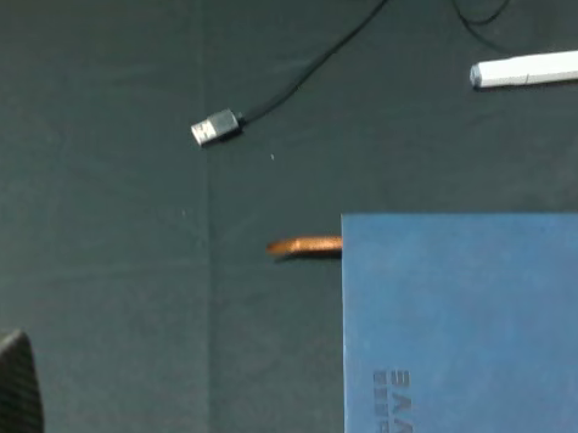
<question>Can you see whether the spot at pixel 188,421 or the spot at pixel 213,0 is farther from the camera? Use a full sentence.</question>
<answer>Given the spot at pixel 188,421 and the spot at pixel 213,0, the farther one from the lens is the spot at pixel 213,0.</answer>
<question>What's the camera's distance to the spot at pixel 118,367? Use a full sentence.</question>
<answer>The spot at pixel 118,367 lies at roughly 40.7 centimetres from the camera.</answer>
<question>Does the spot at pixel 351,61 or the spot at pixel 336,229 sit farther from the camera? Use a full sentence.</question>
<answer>Of the spot at pixel 351,61 and the spot at pixel 336,229, the more remote from the camera is the spot at pixel 351,61.</answer>
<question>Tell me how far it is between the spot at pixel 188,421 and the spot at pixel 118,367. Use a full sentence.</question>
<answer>The spot at pixel 118,367 lies at a distance from the spot at pixel 188,421 of about 5.1 centimetres.</answer>
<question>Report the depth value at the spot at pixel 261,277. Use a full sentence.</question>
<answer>The z-distance from the camera to the spot at pixel 261,277 is 43.3 centimetres.</answer>
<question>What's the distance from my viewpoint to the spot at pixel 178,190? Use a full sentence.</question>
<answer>Looking through the camera, the spot at pixel 178,190 is about 47.4 centimetres away.</answer>
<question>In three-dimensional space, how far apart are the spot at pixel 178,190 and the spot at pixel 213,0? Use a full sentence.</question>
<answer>The distance from the spot at pixel 178,190 to the spot at pixel 213,0 is 18.3 centimetres.</answer>
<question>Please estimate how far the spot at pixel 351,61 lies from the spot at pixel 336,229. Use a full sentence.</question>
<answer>A straight line from the spot at pixel 351,61 to the spot at pixel 336,229 would be 14.5 centimetres long.</answer>
